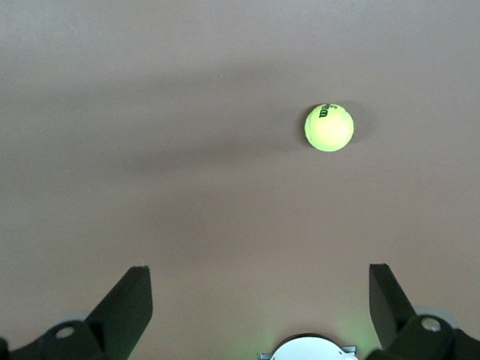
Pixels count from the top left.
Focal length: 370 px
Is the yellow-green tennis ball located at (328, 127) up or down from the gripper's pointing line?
Up
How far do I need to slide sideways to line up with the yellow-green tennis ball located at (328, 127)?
Right: 7.3 cm
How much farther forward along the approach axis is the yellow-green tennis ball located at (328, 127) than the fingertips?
Approx. 34.6 cm
